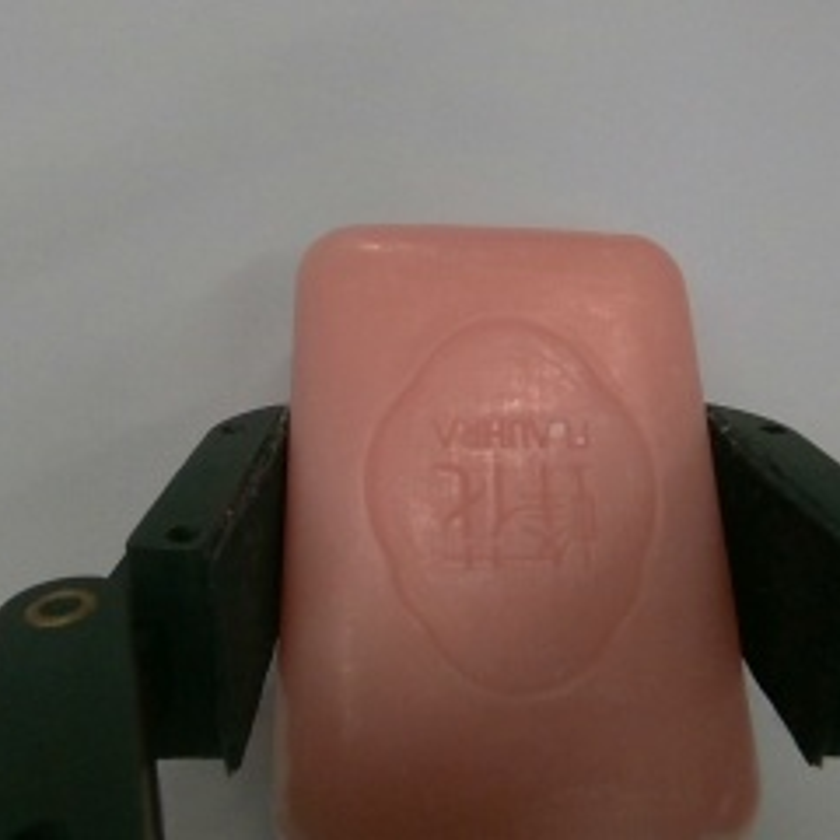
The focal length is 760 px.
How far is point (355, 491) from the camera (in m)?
0.08
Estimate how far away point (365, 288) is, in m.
0.09
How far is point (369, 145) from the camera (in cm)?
13.7
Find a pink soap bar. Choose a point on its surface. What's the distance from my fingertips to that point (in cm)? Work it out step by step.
Where the fingertips would meet: pixel (481, 470), depth ≈ 11.4 cm
Pink soap bar: pixel (512, 701), depth ≈ 7.8 cm
Forward = object depth − fingertip depth = 7.8 − 11.4 = -3.6 cm
Right of the fingertips ≈ 0.0 cm
Down from the fingertips ≈ 2.1 cm
Straight-line distance = √(forward² + right² + down²) = √((-3.6)² + 0.0² + 2.1²) = 4.2 cm
